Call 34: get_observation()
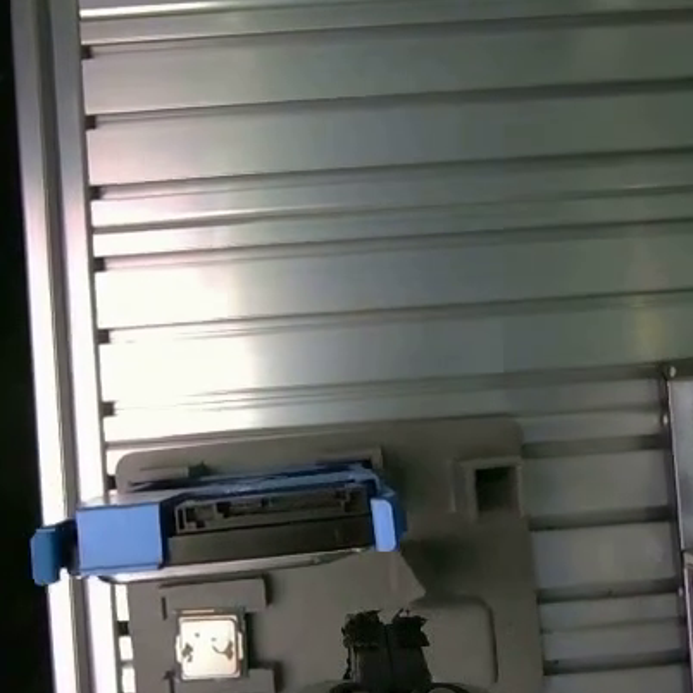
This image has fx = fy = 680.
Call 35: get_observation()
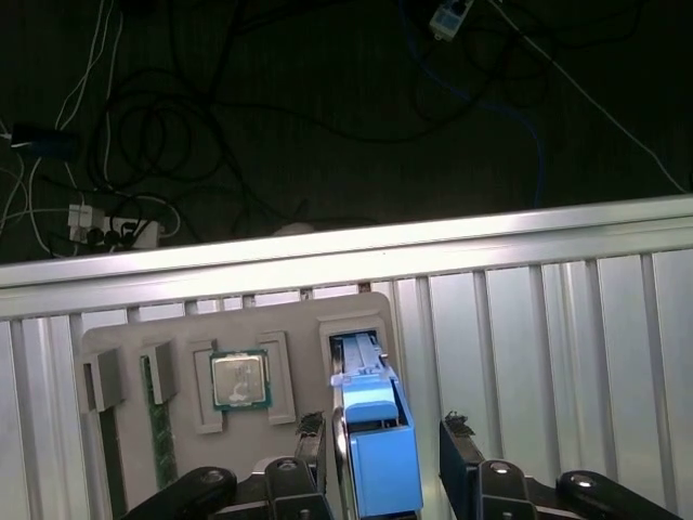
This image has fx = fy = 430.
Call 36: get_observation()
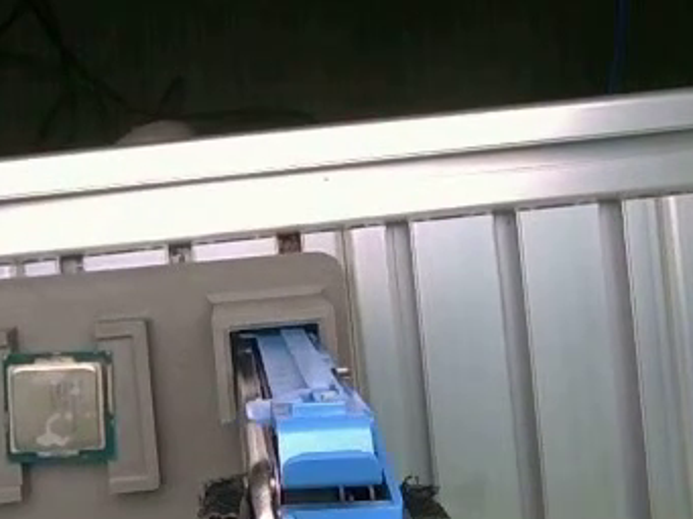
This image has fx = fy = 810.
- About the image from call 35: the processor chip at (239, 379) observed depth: 11 inches
